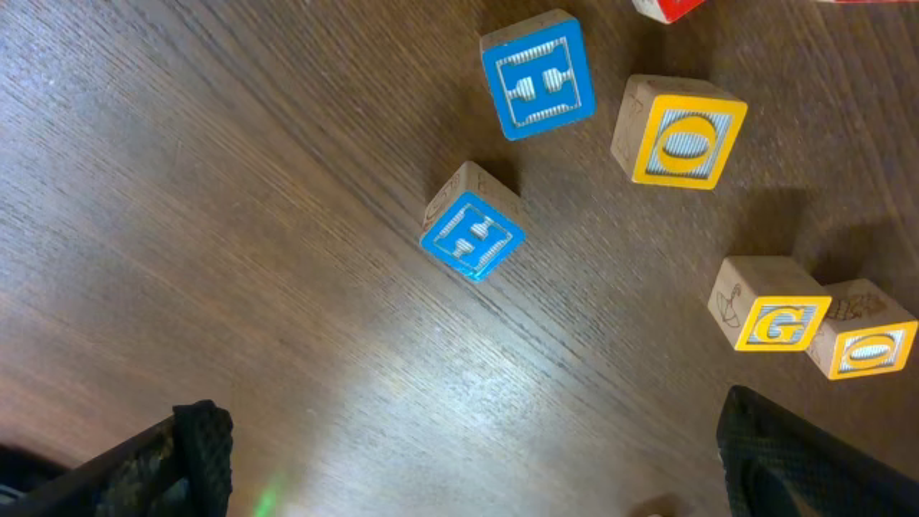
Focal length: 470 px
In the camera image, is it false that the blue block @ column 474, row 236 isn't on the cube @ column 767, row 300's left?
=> Yes
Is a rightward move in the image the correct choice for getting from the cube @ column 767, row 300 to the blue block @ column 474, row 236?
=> No
